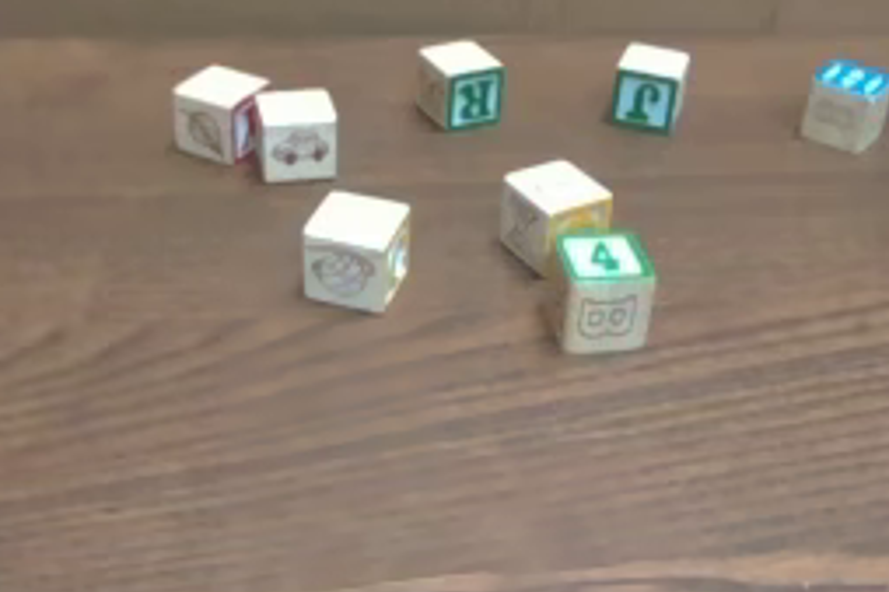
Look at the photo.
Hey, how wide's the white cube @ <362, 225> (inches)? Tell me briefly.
In reality, the white cube @ <362, 225> is 1.4 in wide.

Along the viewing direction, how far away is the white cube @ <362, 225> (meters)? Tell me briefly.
The white cube @ <362, 225> lies at roughly 0.399 m from the camera.

